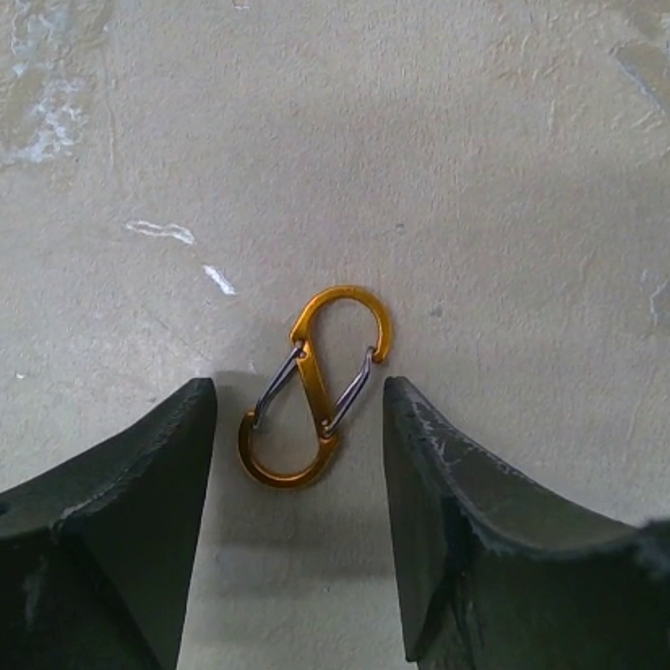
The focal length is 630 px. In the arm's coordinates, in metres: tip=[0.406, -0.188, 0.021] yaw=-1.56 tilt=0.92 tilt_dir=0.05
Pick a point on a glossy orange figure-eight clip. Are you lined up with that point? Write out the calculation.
Glossy orange figure-eight clip: at (328, 359)
Spot straight below the gripper: (299, 390)
Offset right in the picture ≈ 0.007 m
Offset up in the picture ≈ 0.008 m
Picture right, in the arm's axes = (cos(yaw), sin(yaw)) = (cos(-1.56), sin(-1.56)) = (0.011, -1.000)
Picture up, in the arm's axes = (-sin(yaw), cos(yaw)) = (1.000, 0.011)
Move = offset right × picture right + offset up × picture up = 0.007 × (0.011, -1.000) + 0.008 × (1.000, 0.011) = (0.008, -0.007) m
New position = tip + move = (0.406, -0.188) + (0.008, -0.007) = (0.414, -0.195) m
Length of the move = √(0.008² + (-0.007)²) = 0.011 m
Lined up (within 0.02 m)? 0.011 < 0.02, so yes
